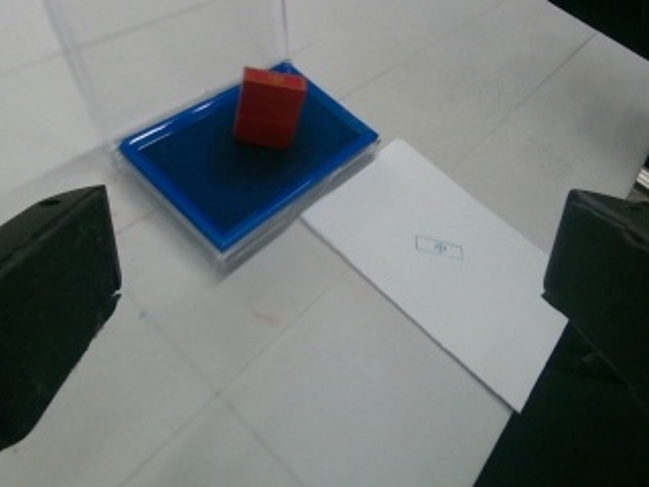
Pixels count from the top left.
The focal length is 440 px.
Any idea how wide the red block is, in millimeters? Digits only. 33
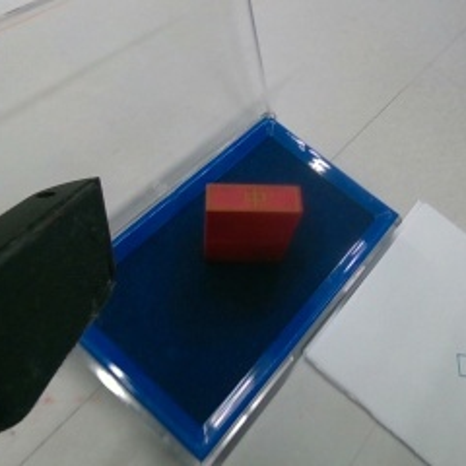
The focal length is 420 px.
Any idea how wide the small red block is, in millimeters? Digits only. 33
